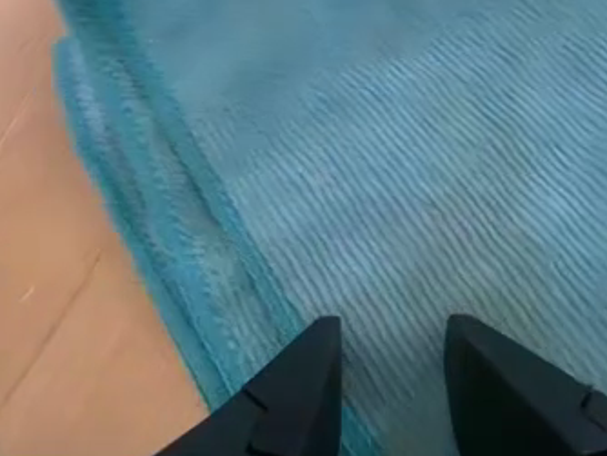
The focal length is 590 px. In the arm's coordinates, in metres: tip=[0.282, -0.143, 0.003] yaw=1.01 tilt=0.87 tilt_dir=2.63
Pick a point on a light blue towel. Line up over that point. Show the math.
Light blue towel: pixel (547, 140)
Where the gripper would land: (386, 362)
Error right in the picture: about 0.039 m
Error up in the picture: about 0.049 m
Picture right, in the arm's axes = (cos(yaw), sin(yaw)) = (cos(1.01), sin(1.01)) = (0.532, 0.847)
Picture up, in the arm's axes = (-sin(yaw), cos(yaw)) = (-0.847, 0.532)
Move = error right * picture right + error up * picture up = 0.039 * (0.532, 0.847) + 0.049 * (-0.847, 0.532) = (-0.021, 0.059) m
Target = tip + move = (0.282, -0.143) + (-0.021, 0.059) = (0.261, -0.084) m
Distance to move = sqrt((-0.021)^2 + 0.059^2) = 0.063 m
Lined up to begin with (within 0.02 m)? 0.063 >= 0.02, so no
